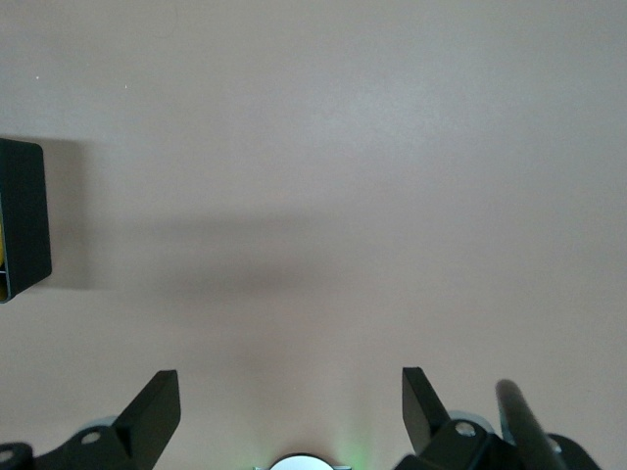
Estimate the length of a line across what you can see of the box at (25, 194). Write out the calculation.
True size ≈ 22.1 cm
Edges: (25, 142), (25, 289)
Size in the image = 289 - 142 = 147 px
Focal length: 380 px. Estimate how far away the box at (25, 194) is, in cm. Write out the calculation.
Depth = focal length · true size / size in the image = 380 · 22.1 / 147 = 57.1 cm
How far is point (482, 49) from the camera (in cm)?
56.3
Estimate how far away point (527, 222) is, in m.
0.615
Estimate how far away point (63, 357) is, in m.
0.687
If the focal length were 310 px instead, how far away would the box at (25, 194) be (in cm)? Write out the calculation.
Depth = focal length · true size / size in the image = 310 · 22.1 / 147 = 46.6 cm
